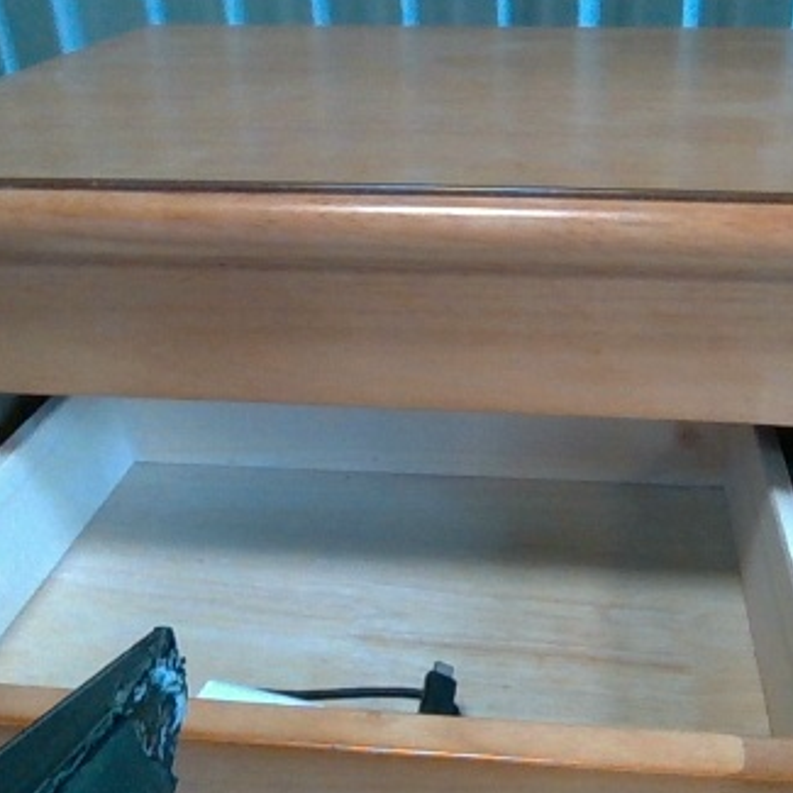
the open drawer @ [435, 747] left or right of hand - left
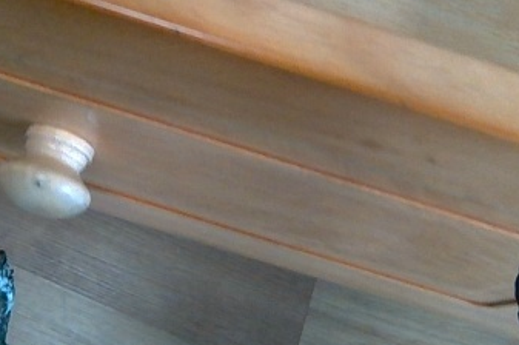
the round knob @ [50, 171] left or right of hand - left
